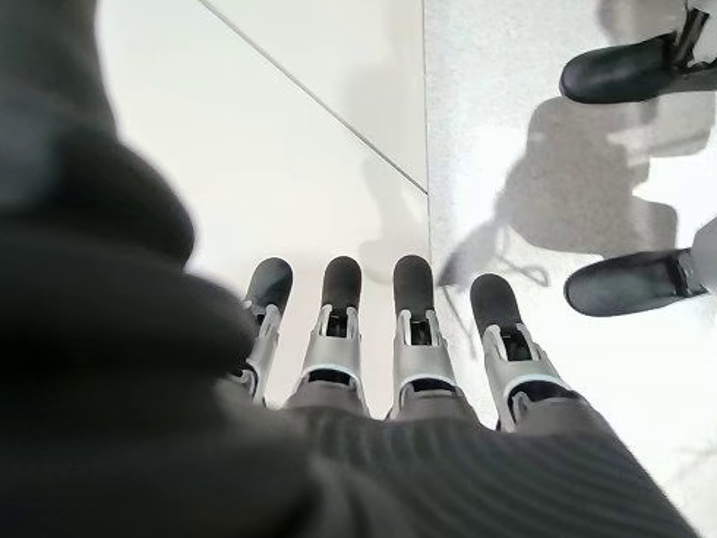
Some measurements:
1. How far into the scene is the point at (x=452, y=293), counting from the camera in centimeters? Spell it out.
fifty-three centimetres
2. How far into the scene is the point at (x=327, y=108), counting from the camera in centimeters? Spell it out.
twenty-eight centimetres
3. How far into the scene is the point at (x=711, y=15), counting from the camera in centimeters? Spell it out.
thirty-six centimetres
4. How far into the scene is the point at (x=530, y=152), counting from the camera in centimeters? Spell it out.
fifty-two centimetres
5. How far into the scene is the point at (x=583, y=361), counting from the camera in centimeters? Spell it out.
forty-eight centimetres
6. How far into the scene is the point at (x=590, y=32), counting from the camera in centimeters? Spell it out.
fifty centimetres
